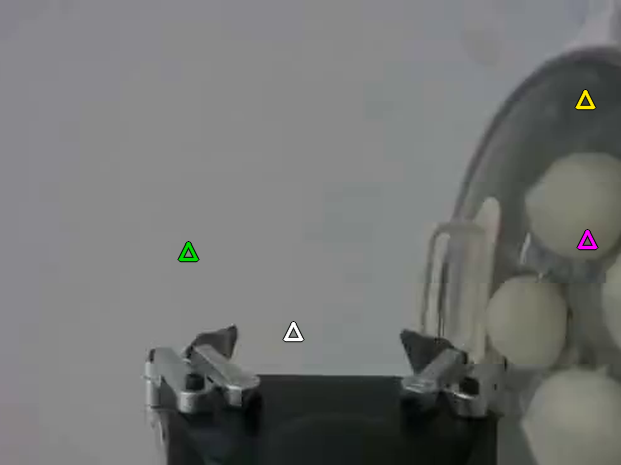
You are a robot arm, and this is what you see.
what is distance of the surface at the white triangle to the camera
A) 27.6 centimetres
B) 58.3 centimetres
B
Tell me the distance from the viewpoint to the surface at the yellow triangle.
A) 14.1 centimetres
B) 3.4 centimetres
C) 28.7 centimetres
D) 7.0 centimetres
C
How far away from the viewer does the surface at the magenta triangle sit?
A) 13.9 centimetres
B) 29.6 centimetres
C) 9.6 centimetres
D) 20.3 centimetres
B
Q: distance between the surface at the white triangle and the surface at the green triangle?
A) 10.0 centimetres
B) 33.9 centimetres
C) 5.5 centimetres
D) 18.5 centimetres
D
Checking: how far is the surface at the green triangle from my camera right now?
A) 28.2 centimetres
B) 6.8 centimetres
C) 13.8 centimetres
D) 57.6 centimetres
D
